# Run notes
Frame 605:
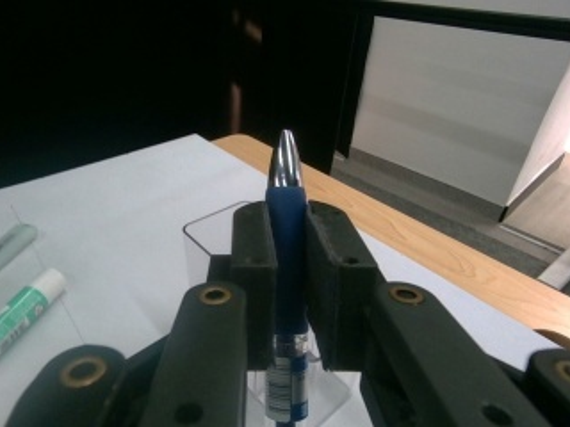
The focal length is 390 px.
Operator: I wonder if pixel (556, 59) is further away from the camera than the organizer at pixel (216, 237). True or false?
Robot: true
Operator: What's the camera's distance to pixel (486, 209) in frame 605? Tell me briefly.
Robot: It's about 1.657 meters away.
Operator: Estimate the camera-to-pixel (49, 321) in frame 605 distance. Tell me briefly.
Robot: 0.310 meters from the camera.
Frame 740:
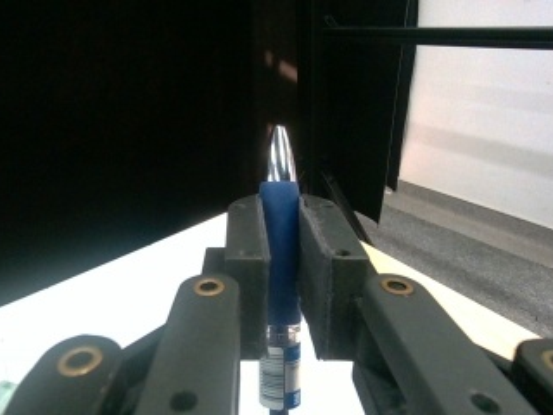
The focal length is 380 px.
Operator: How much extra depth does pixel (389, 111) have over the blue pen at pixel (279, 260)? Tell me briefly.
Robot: 1.113 meters farther.
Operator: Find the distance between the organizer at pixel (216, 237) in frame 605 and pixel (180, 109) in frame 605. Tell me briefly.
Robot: It's about 1.250 meters.
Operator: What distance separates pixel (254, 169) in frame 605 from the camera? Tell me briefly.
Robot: Roughly 0.556 meters.
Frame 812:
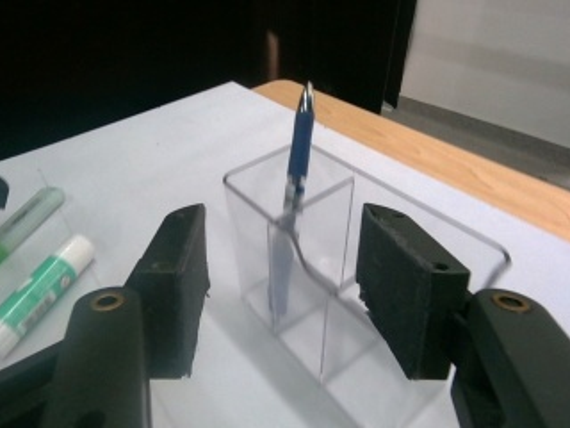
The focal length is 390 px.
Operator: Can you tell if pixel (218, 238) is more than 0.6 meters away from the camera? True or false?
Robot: false
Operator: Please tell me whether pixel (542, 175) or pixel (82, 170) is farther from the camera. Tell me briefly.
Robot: That's pixel (542, 175).
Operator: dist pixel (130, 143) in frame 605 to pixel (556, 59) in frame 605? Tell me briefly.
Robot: Somewhere around 1.448 meters.
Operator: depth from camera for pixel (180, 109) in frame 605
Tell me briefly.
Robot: The depth is 1.416 meters.
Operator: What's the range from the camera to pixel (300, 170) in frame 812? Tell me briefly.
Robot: Its depth is about 0.232 meters.
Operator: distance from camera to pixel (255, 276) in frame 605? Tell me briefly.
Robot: Estimated at 0.076 meters.
